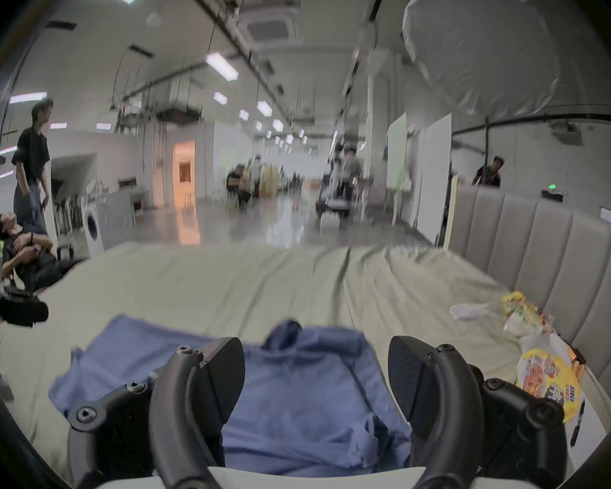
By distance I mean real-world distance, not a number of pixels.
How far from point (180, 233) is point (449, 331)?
13.334ft

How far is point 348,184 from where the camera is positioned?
399.5 cm

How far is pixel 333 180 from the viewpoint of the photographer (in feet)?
12.916

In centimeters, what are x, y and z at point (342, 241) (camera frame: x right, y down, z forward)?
(50.1, -4.0, 273.1)

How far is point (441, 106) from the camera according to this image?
15.908 feet

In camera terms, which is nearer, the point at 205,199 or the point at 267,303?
the point at 267,303

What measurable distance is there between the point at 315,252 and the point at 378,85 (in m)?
6.326

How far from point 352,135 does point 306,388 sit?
7.625 meters

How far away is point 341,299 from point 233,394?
1.584ft

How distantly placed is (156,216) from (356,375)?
6504 millimetres

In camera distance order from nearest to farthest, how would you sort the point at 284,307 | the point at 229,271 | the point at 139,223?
1. the point at 284,307
2. the point at 229,271
3. the point at 139,223

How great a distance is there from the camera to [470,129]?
17.835 feet

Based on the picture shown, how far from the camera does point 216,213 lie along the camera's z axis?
481.8 centimetres

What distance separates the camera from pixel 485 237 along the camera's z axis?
60.2 cm

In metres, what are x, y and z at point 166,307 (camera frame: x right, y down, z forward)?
(-0.377, 0.164, 0.448)

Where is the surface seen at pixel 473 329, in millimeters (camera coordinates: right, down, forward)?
(406, 204, 348)

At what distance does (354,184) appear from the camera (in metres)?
3.842

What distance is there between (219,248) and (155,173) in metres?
7.416

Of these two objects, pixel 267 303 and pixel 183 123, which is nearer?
pixel 267 303

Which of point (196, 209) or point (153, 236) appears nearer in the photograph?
point (153, 236)

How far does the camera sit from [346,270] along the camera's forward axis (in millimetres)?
686

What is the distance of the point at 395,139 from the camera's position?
3511 mm

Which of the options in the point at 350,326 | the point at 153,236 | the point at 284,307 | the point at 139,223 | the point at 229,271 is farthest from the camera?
the point at 139,223
